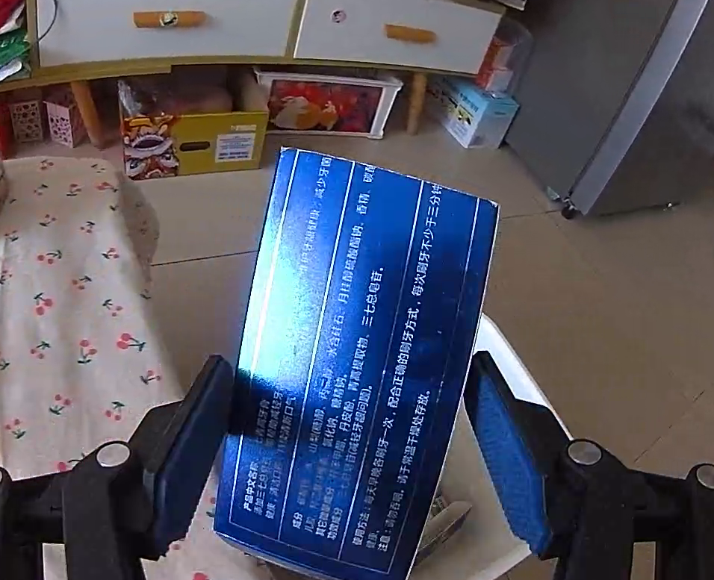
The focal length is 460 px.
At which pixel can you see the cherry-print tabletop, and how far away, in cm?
(45, 279), 26.0 cm

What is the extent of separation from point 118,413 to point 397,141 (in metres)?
1.00

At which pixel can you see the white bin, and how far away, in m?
(497, 563), 0.273 m

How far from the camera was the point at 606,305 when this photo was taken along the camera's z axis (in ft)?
2.96

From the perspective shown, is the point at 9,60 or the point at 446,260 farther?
the point at 9,60

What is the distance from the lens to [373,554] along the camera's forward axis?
0.10 metres

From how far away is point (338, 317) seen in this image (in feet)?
0.35

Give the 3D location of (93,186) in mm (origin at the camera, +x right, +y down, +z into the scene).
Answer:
(-217, -81, 327)

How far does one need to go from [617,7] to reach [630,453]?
36.57 inches

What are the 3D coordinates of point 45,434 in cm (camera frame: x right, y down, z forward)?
(-16.9, 8.3, 20.2)

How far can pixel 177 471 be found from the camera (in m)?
0.08

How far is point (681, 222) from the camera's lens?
1310mm

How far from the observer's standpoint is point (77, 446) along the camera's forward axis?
206 mm

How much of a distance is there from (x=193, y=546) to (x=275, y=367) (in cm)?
15.6

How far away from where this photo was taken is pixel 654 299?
3.170ft

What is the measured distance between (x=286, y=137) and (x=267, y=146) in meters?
0.06

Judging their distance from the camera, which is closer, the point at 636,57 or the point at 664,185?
the point at 636,57

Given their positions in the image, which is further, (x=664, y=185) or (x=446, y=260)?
(x=664, y=185)

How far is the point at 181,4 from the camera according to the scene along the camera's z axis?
623 millimetres

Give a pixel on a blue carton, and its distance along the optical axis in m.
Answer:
(359, 376), 0.107 m
